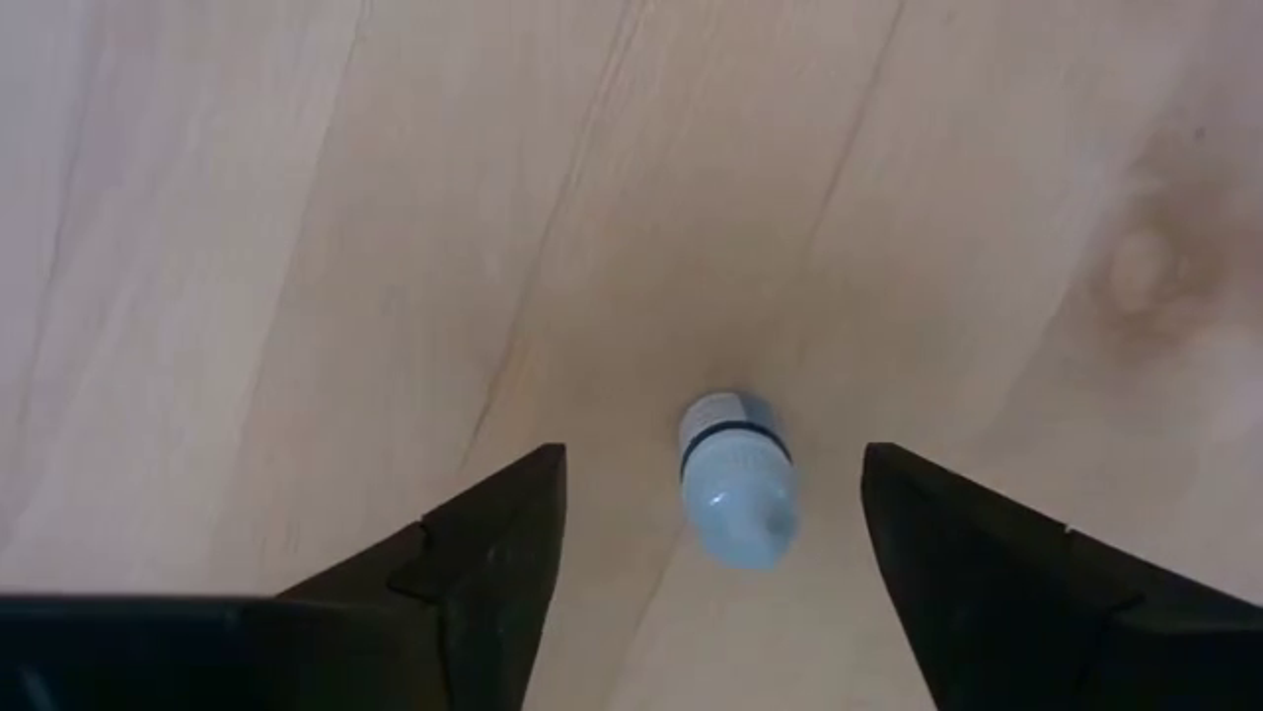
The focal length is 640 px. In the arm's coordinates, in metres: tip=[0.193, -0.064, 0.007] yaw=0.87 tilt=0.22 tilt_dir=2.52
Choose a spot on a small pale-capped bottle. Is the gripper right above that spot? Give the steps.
Small pale-capped bottle: pixel (737, 476)
Where the gripper would land: (696, 473)
Offset right in the picture ≈ 0.006 m
Offset up in the picture ≈ 0.002 m
Picture right, in the arm's axes = (cos(yaw), sin(yaw)) = (cos(0.87), sin(0.87)) = (0.645, 0.764)
Picture up, in the arm's axes = (-sin(yaw), cos(yaw)) = (-0.764, 0.645)
Move = offset right * picture right + offset up * picture up = 0.006 * (0.645, 0.764) + 0.002 * (-0.764, 0.645) = (0.002, 0.006) m
New position = tip + move = (0.193, -0.064) + (0.002, 0.006) = (0.195, -0.058) m
Length of the move = sqrt(0.002^2 + 0.006^2) = 0.006 m
Lined up (within 0.02 m)? 0.006 < 0.02, so yes
